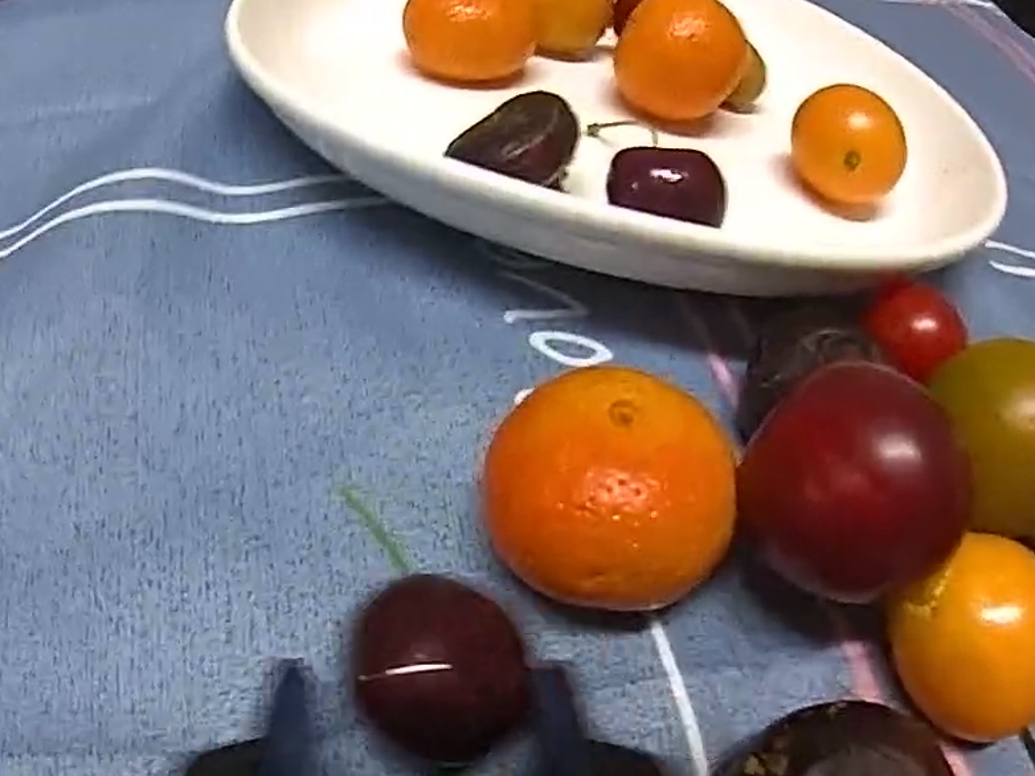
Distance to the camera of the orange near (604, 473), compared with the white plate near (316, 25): closer.
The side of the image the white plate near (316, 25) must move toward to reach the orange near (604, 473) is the right.
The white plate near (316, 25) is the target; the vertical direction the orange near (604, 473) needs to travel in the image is up.
